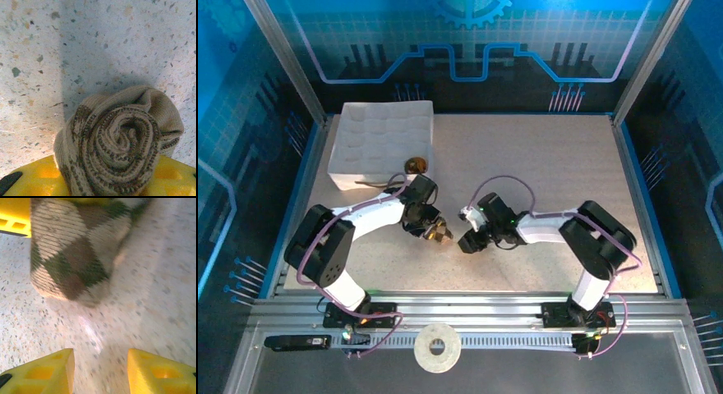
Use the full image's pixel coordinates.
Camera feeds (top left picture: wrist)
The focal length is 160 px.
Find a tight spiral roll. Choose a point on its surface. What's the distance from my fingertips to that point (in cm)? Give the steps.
Where the fingertips would meet: pixel (106, 156), depth ≈ 9.3 cm
Tight spiral roll: pixel (125, 138), depth ≈ 7.2 cm
Ahead = object depth - fingertip depth = 7.2 - 9.3 = -2.1 cm
Right of the fingertips ≈ 0.8 cm
Down from the fingertips ≈ -1.6 cm
Total distance = √(ahead² + right² + down²) = √((-2.1)² + 0.8² + (-1.6)²) = 2.8 cm
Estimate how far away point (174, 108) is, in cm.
9.8
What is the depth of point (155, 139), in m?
0.07
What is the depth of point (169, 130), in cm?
9.6
